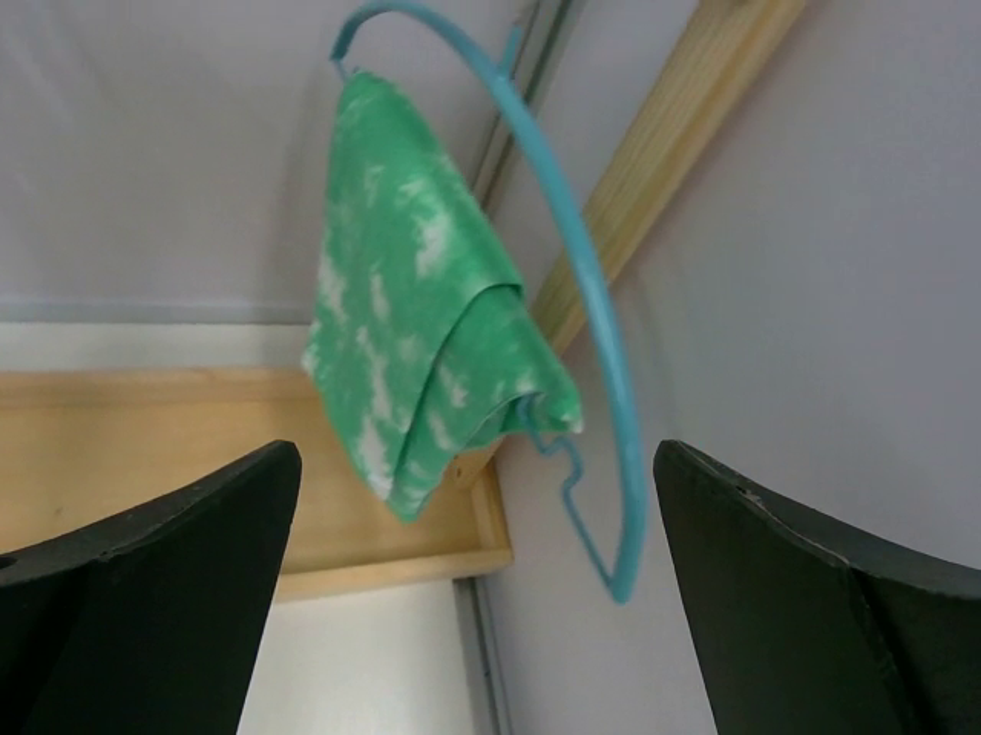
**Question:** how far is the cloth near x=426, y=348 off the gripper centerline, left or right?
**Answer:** I'd say 2.9 cm left.

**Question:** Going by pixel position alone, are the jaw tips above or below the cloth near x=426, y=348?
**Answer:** The jaw tips appear below the cloth near x=426, y=348 in the image.

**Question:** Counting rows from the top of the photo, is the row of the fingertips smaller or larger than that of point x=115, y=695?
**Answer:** The row number is smaller for the fingertips.

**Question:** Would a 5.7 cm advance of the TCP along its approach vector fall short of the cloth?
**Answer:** yes

